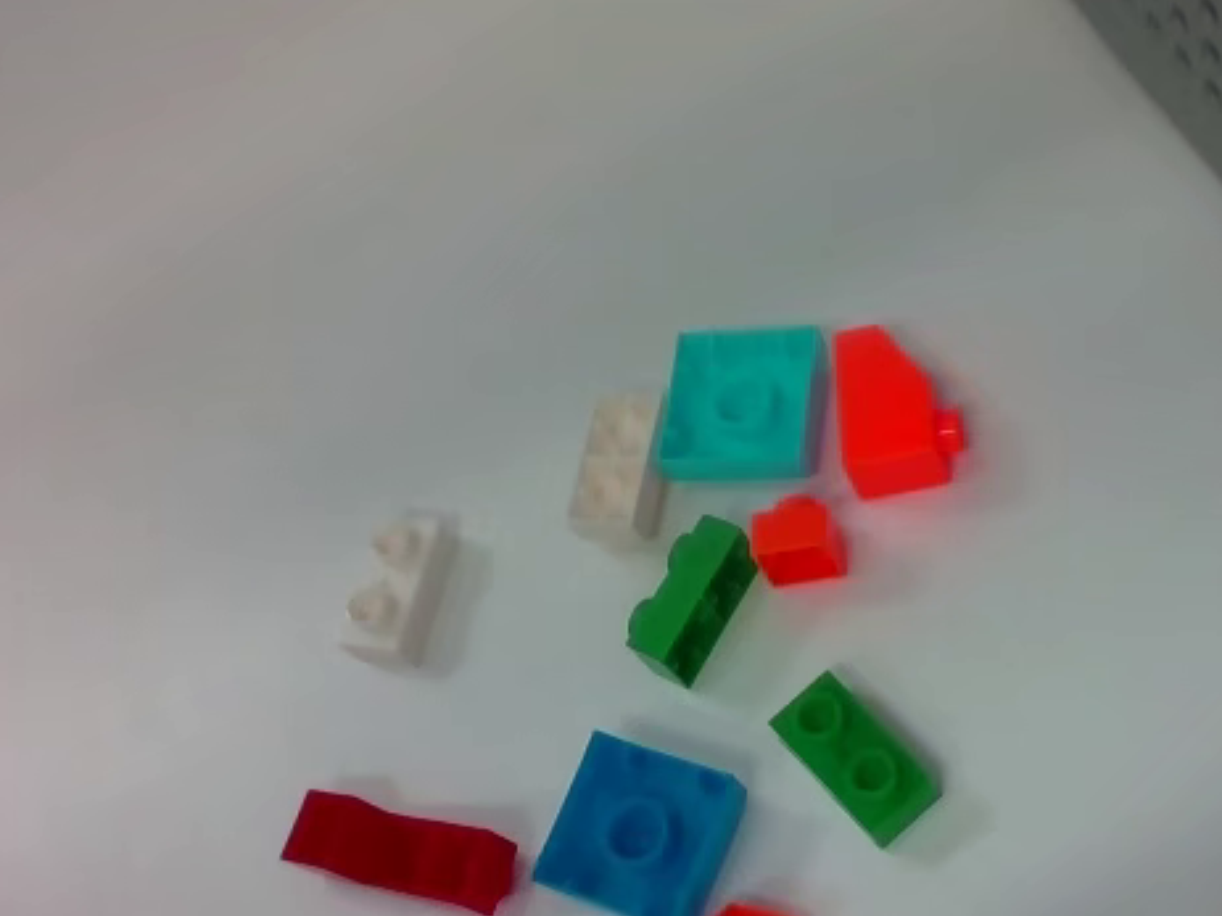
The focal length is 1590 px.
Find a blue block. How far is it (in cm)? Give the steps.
Pixel: (645, 830)
Edge pixels: (565, 801), (722, 862)
Apparent span = √((722 − 565)² + (862 − 801)²) = 168 px
Physical span ≈ 3.3 cm
Distance from the camera = focal length × physical span / apparent span = 1590 × 3.3 / 168 = 31.2 cm
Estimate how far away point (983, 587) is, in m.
0.31
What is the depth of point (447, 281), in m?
0.38
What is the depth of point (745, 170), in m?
0.37
